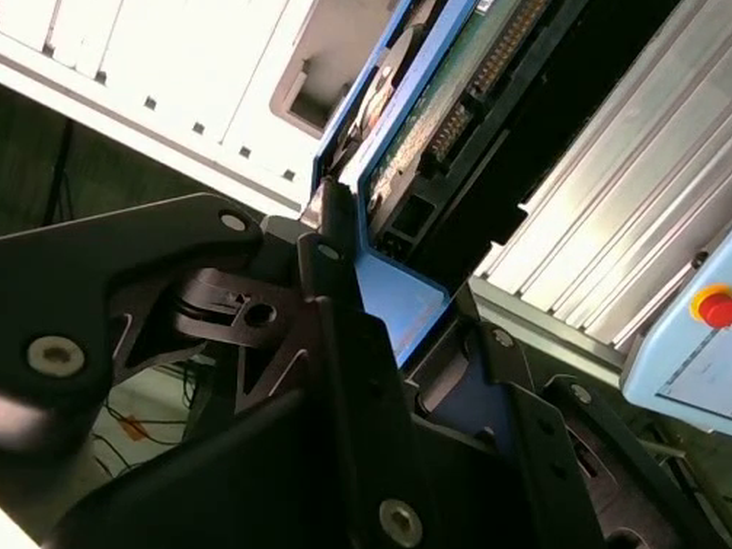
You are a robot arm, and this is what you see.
**how much farther is pixel column 691, row 150 compared to pixel column 243, row 226
Use metres. Number only.**
0.367

**How far into the scene is pixel column 296, row 340, counting from the camera (metres)? Number only.**
0.098

**how far is it pixel column 296, row 340 to pixel column 691, row 150
Use metres. Number only.**
0.482

**Please report the distance between the lens and pixel column 613, row 156. Use metres. Number only.**
0.476

